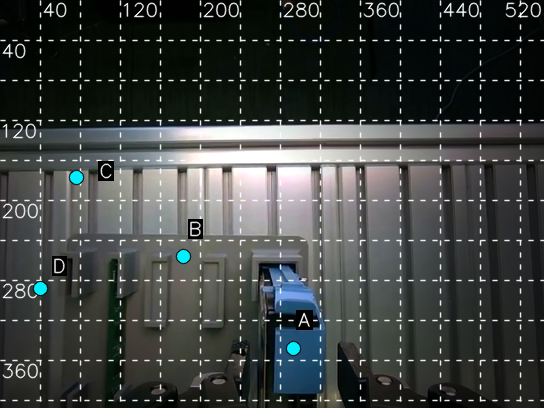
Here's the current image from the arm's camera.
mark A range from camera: 14 cm
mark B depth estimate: 28 cm
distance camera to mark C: 29 cm
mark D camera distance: 29 cm
